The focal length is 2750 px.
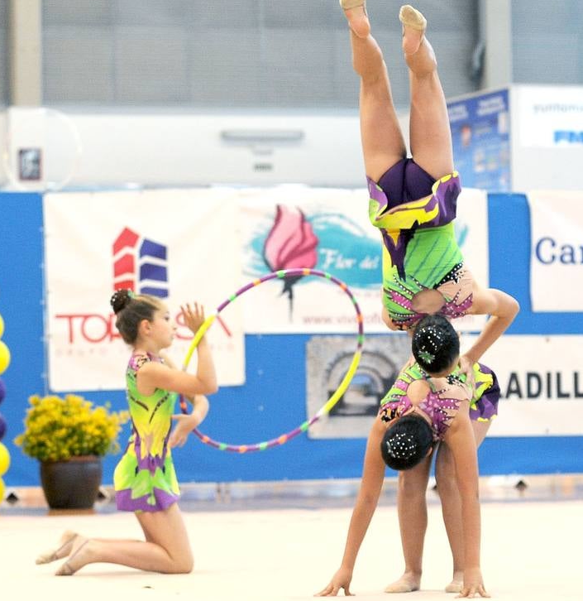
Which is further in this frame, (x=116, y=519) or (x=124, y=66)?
(x=124, y=66)

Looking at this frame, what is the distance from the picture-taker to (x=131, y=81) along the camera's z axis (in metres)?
32.8

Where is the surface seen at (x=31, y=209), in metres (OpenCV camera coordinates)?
(-1.59, -0.55, 16.80)

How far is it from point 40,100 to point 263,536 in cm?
1995

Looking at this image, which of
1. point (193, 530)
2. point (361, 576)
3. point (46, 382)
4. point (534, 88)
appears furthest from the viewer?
point (534, 88)

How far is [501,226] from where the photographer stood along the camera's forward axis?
17589 mm

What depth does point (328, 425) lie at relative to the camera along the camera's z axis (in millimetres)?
17088

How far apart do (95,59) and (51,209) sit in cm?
1594

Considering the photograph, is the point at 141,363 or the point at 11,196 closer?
the point at 141,363

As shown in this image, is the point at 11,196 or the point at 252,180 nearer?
the point at 11,196

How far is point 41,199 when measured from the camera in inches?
663

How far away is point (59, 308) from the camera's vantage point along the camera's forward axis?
16750mm

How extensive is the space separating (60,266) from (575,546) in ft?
21.5

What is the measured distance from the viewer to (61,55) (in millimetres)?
32303

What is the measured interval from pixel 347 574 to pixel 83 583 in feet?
4.21

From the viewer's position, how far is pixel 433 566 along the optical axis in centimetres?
983

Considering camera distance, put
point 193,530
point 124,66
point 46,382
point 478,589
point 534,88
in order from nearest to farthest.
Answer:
point 478,589
point 193,530
point 46,382
point 534,88
point 124,66

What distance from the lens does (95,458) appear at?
15913 millimetres

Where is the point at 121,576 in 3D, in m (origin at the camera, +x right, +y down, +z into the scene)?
(-0.59, 0.95, 9.51)

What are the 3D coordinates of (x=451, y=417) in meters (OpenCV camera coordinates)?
(0.47, 0.34, 7.97)

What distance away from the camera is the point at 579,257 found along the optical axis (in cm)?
1768

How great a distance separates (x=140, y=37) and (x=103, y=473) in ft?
53.5

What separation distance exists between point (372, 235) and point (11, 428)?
2603 millimetres
